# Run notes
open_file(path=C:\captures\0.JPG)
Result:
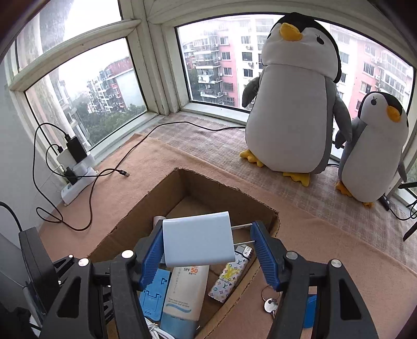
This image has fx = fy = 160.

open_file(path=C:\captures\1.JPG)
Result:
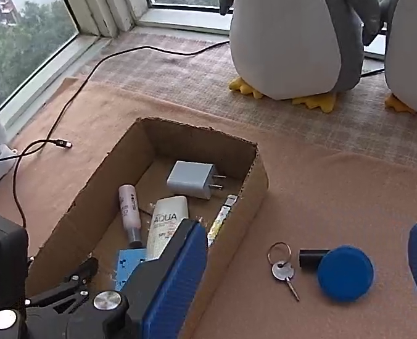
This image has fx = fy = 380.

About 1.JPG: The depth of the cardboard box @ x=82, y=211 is 16 inches.
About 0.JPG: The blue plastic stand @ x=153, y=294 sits 7 inches from the camera.
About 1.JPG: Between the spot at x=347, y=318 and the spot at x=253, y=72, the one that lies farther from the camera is the spot at x=253, y=72.
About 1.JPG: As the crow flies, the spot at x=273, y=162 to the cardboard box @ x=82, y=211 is 9 inches.
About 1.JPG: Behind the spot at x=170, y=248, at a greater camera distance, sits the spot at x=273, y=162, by 13 inches.
